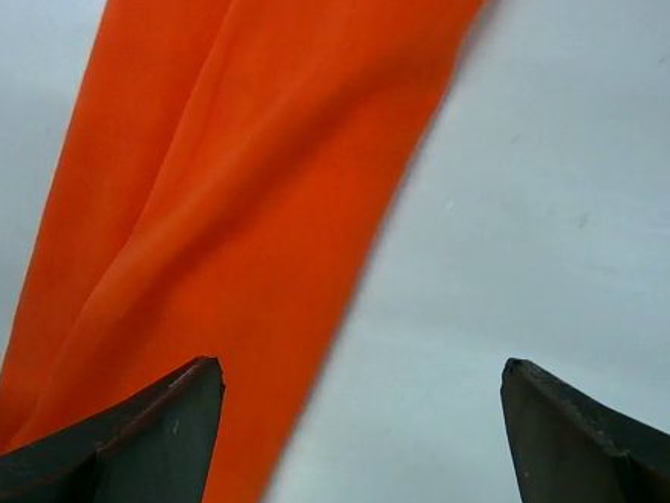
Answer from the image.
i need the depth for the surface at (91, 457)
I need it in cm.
8.4 centimeters from the camera.
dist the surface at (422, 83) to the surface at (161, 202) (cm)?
Somewhere around 11.5 centimeters.
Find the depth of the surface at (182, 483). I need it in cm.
Its depth is about 11.8 centimeters.
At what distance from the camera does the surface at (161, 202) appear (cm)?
Maybe 24.9 centimeters.
